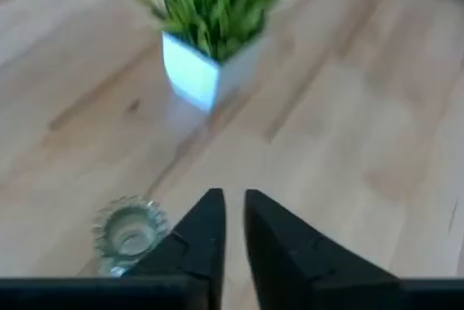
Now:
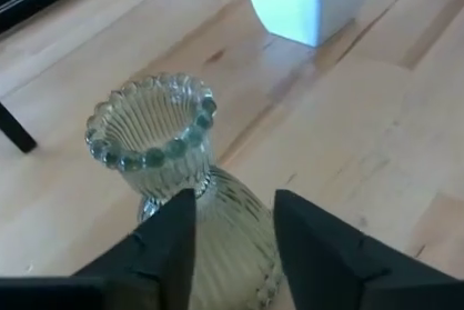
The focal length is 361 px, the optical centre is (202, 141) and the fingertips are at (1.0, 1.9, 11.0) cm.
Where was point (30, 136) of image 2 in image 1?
out of view
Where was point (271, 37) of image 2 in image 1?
[176, 97]
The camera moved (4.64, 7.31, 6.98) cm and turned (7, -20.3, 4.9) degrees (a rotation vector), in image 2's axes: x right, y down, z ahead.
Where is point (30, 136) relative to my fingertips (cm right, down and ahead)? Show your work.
In image 1: out of view, so can't triangulate
Estimated depth ≈ 24.2 cm
Right of the camera ≈ -11.7 cm
Down from the camera ≈ -0.3 cm
Offset = (right, down, depth) − fingertips = (-11.7, -0.3, 24.2) − (1.0, 1.9, 11.0) = (-12.7, -2.2, 13.2) cm
Between the fingers? no
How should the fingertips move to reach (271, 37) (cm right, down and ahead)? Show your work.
In image 1: (176, 97)
Lens distortion: small
Without the rotation = (176, 97) rotated by (-7, 20.3, -4.9) degrees = (305, 138)
Disparity in y = 138 − 37 = 101 px
Pixels from centre = 138 − 141 = -3 px
Depth = (focal length × move down − pixels from centre × move ahead) / disparity = (361 × 7.31 − (-3) × 6.98) / 101 = (2638.91 − (-20.94)) / 101 = 2659.85 / 101 = 26.3 cm
Right of the camera = (x − centre x) × depth / focal length = (271 − 202) × 26.3 / 361 = 5.0 cm
Down from the camera = (y − centre y) × depth / focal length = (37 − 141) × 26.3 / 361 = -7.6 cm
Offset = (right, down, depth) − fingertips = (5.0, -7.6, 26.3) − (1.0, 1.9, 11.0) = (4.0, -9.5, 15.3) cm
Between the fingers? no
